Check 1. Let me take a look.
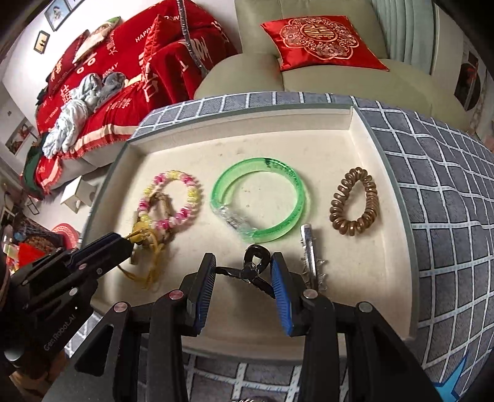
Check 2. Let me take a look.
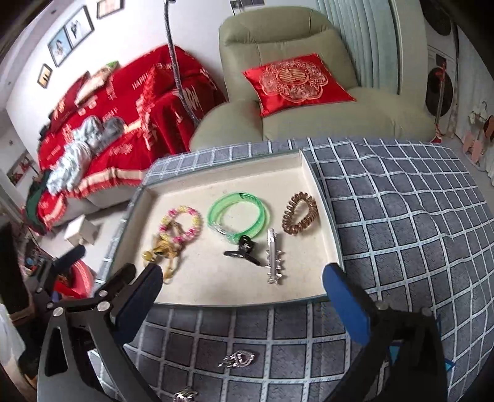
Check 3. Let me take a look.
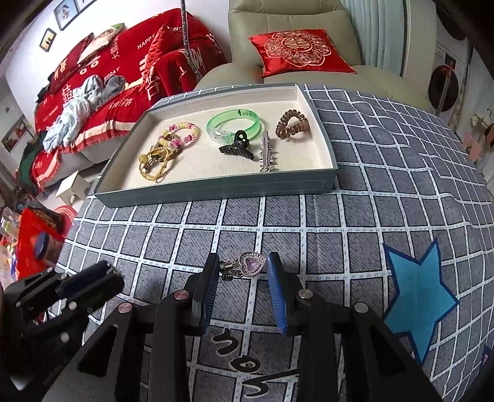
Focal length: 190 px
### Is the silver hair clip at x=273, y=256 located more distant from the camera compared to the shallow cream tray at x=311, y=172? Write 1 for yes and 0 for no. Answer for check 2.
0

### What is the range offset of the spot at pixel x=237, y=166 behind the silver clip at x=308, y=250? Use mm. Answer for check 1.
roughly 43 mm

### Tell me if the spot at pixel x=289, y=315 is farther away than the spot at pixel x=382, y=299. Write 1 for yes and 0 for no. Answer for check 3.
0

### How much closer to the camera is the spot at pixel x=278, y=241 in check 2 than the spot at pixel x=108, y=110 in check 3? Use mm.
578 mm

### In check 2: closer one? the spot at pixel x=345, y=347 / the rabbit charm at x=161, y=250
the spot at pixel x=345, y=347

